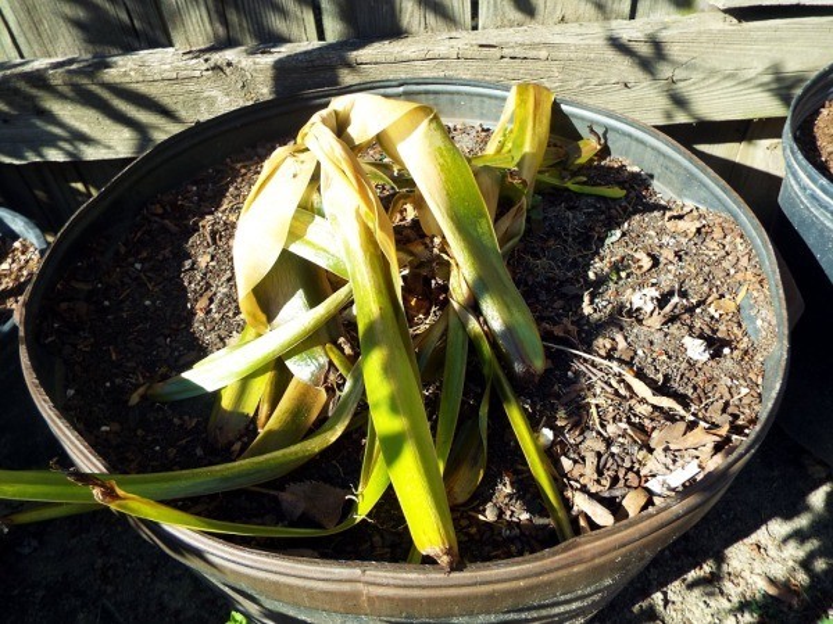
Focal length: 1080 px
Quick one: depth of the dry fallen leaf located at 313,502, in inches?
29.9
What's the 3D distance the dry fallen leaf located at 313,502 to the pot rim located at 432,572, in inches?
5.2
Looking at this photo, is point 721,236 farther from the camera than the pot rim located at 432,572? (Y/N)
Y
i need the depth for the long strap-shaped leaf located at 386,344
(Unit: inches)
29.6
